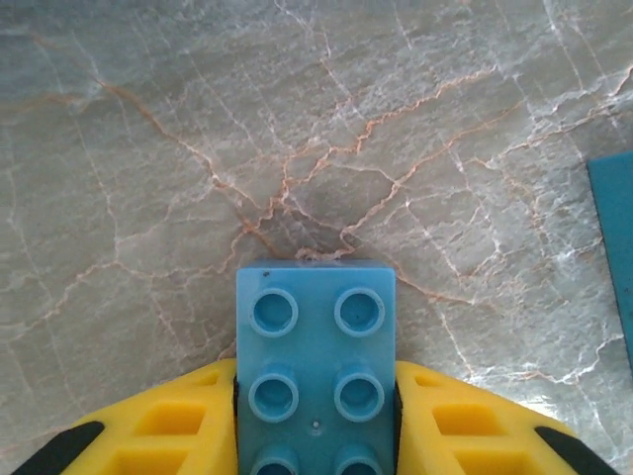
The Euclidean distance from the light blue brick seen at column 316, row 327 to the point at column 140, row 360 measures 4.8 cm.
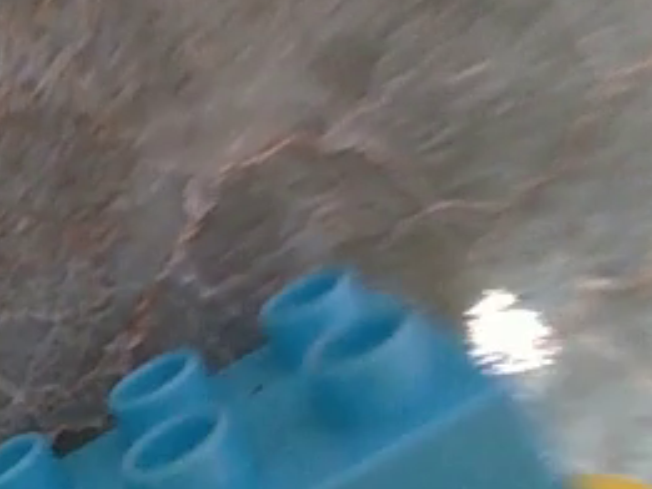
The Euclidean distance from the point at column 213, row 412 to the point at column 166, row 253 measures 2.5 cm.
